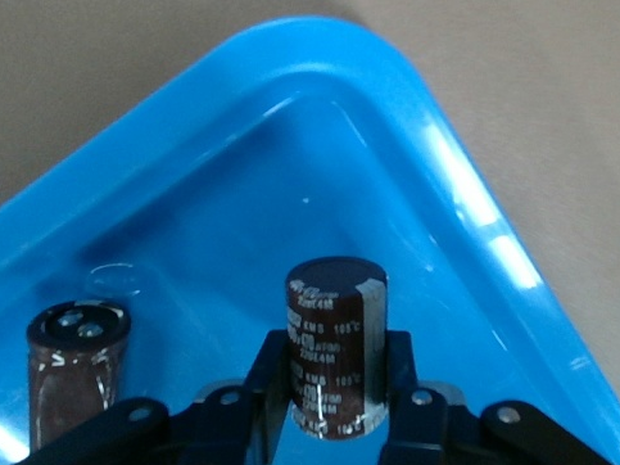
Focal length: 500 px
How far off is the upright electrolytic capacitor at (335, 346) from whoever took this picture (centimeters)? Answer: 13.4 centimeters.
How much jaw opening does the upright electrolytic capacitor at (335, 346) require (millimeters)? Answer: 27 millimeters.
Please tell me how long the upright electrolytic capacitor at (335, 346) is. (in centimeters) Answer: 5.1 centimeters.
